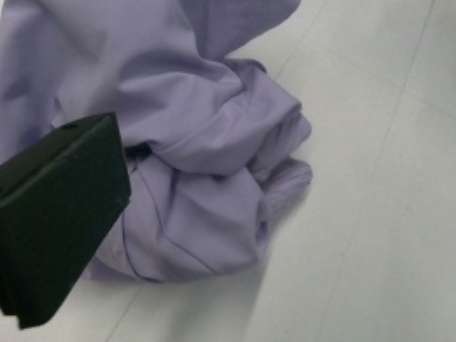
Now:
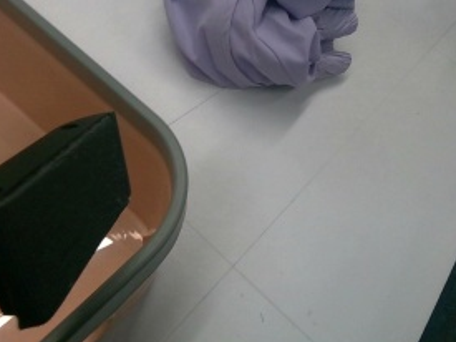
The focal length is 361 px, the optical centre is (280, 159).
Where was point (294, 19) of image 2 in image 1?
[221, 178]
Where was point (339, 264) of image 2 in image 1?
out of view
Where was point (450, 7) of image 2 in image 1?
[408, 18]
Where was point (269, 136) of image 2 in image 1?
[226, 340]
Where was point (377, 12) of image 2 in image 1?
[325, 59]
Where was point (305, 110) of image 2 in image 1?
[267, 268]
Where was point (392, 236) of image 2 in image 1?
out of view
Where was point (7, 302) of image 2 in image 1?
on the gripper
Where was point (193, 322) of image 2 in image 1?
out of view
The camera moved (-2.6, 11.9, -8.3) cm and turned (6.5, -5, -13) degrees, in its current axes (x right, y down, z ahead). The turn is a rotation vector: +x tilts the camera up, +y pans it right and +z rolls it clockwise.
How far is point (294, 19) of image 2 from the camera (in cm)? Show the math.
Same point in image 1: (221, 178)
Lens distortion: small
With the camera's turn undone = (221, 178) rotated by (-6.5, 5, 13) degrees = (245, 208)
Shift in y = 208 − 19 = 189 px
Pixels from centre = 208 − 159 = 49 px
Depth = (focal length × move down − pixels from centre × move ahead) ÷ shift = (361 × 11.9 − 49 × (-8.3)) ÷ 189 = (4295.9 − (-406.7)) ÷ 189 = 4702.6 ÷ 189 = 24.9 cm
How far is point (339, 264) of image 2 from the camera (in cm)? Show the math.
Same point in image 1: out of view, so can't triangulate
Depth by eye ≈ 21.7 cm
